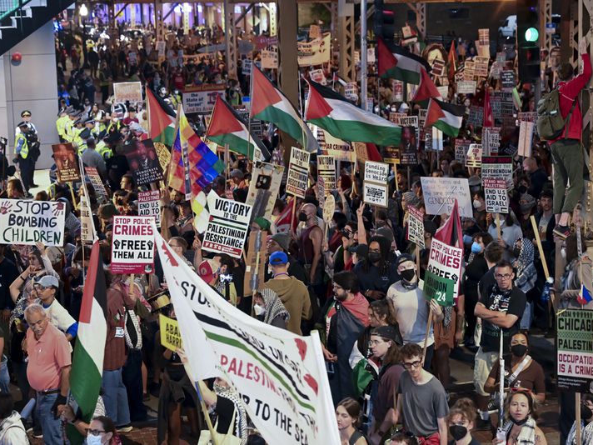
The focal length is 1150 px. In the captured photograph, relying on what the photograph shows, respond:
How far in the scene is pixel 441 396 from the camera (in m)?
8.18

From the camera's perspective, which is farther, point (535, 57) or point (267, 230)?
point (535, 57)

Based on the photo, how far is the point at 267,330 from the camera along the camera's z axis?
5.69 m

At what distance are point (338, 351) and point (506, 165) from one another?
193 inches

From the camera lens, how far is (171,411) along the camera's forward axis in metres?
9.69

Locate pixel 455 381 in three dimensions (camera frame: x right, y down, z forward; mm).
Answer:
(1685, 1676, 12158)

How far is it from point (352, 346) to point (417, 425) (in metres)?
1.90

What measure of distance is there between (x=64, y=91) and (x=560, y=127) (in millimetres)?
32430

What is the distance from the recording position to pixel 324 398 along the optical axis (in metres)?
5.19

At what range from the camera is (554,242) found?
46.0 feet

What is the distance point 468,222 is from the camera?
46.5ft

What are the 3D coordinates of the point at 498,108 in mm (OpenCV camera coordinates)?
(3968, -2234, 22620)

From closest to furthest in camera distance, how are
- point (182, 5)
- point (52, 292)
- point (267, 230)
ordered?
point (52, 292) → point (267, 230) → point (182, 5)

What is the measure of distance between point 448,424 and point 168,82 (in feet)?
128

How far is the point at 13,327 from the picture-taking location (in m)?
11.8

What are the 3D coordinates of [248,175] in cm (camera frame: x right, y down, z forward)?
(-81, -80, 1949)

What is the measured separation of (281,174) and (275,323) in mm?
4084

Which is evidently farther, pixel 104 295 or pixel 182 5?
pixel 182 5

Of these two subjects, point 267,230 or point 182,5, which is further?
point 182,5

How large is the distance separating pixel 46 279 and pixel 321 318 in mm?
2600

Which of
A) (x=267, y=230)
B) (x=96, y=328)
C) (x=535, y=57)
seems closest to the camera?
(x=96, y=328)

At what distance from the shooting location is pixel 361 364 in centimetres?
951

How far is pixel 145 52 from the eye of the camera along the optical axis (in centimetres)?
5081
